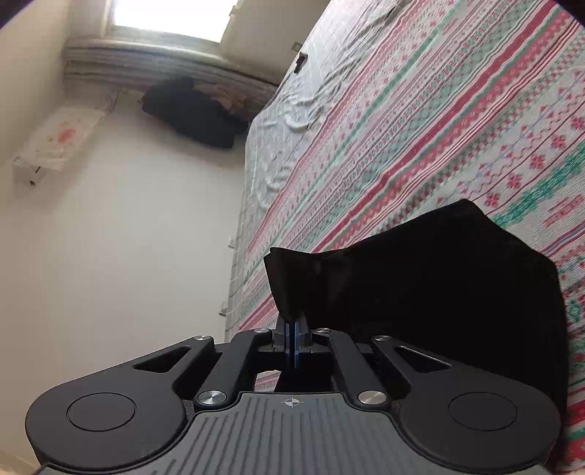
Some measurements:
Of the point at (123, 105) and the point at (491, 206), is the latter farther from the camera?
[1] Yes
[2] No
2
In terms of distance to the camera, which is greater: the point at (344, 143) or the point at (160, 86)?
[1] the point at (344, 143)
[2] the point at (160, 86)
2
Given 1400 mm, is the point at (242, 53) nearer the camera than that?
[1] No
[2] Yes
1
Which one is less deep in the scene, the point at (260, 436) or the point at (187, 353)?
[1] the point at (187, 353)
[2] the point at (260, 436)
2
